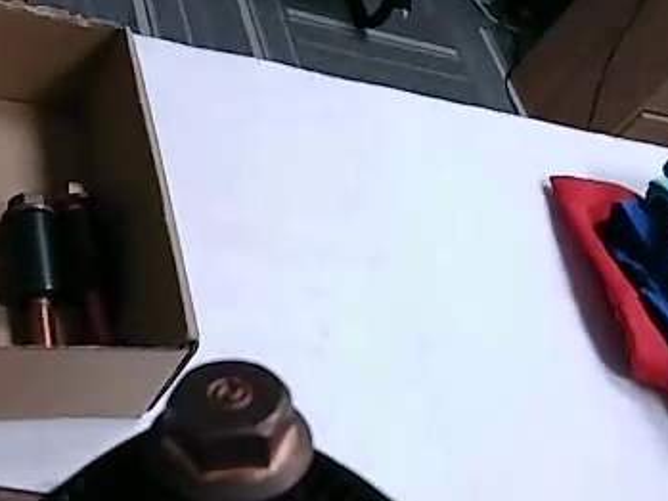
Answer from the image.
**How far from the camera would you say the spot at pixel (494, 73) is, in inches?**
Roughly 83.1 in.

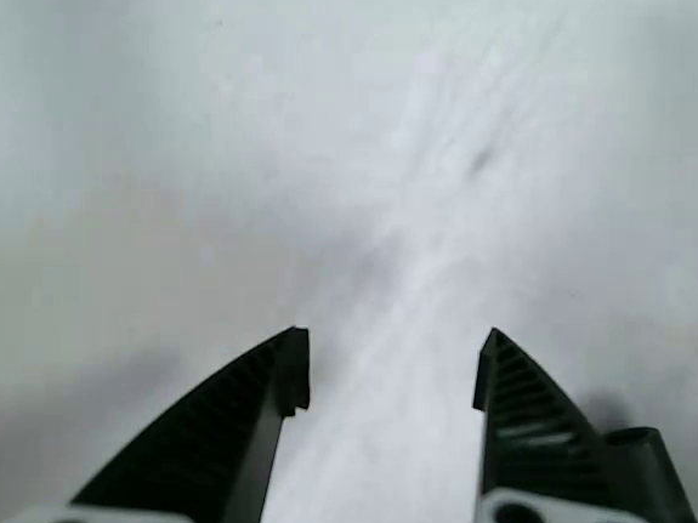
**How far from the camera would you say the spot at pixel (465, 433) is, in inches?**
Roughly 6.3 in.

